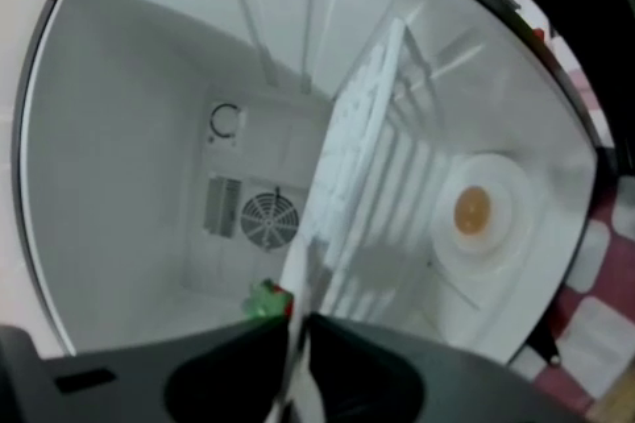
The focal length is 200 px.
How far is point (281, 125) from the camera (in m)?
0.246
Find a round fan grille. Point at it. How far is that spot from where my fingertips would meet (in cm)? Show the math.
Where the fingertips would meet: pixel (279, 313), depth ~ 10.7 cm
Round fan grille: pixel (270, 216), depth ~ 27.0 cm
Ahead = object depth - fingertip depth = 27.0 - 10.7 = 16.3 cm
Right of the fingertips ~ -2.2 cm
Down from the fingertips ~ -5.8 cm
Total distance = sqrt(ahead**2 + right**2 + down**2) = sqrt(16.3**2 + (-2.2)**2 + (-5.8)**2) = 17.4 cm
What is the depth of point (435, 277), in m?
0.243
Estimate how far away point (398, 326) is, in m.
0.287
